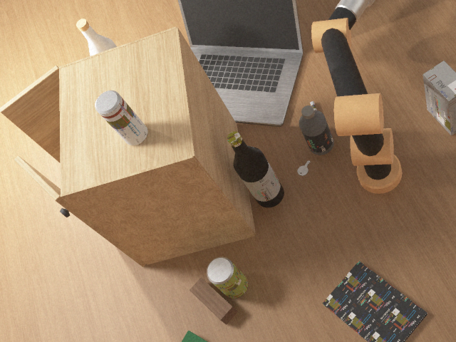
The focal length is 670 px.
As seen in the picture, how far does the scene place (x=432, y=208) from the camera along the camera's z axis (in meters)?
1.55

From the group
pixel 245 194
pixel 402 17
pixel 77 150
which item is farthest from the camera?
pixel 402 17

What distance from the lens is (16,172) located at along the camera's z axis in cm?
201.8

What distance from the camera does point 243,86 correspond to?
187.2 centimetres

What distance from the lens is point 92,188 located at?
135.6cm

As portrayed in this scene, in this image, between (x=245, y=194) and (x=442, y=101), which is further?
(x=245, y=194)

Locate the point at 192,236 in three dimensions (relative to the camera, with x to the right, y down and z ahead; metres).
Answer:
(-0.087, 0.158, 1.617)

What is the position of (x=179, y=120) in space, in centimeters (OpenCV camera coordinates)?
(-10.0, -10.4, 135.9)

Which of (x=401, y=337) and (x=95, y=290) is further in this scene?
(x=95, y=290)

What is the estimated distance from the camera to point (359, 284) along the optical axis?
1513mm

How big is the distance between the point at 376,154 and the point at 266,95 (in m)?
0.46

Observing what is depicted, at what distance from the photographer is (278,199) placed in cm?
167.2

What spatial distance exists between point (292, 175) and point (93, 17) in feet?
3.12

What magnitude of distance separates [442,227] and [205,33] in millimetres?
877

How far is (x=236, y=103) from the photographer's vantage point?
1.85 metres

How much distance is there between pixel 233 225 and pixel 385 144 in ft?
1.33

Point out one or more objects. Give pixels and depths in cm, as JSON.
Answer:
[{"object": "can", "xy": [227, 277], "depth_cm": 150.6}]

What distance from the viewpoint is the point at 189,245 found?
1.66m
